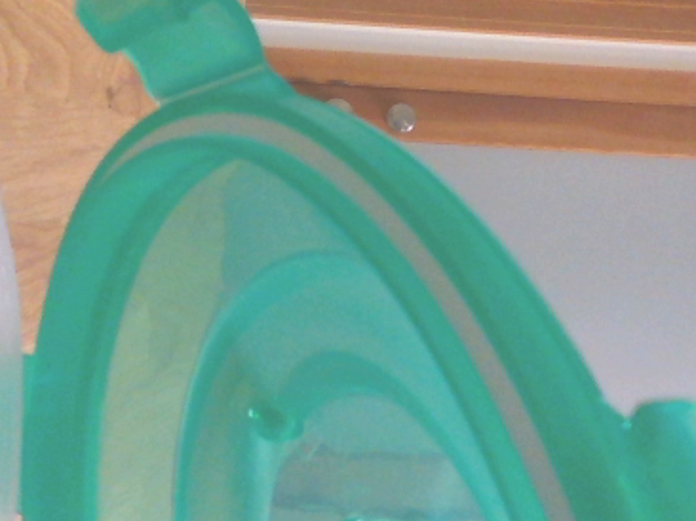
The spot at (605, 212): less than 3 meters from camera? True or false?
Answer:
true
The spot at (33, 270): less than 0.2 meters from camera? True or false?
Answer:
false
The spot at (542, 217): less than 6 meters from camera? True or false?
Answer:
true
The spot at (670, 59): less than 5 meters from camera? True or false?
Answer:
true
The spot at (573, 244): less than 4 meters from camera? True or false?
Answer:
true
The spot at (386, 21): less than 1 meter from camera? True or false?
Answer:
false
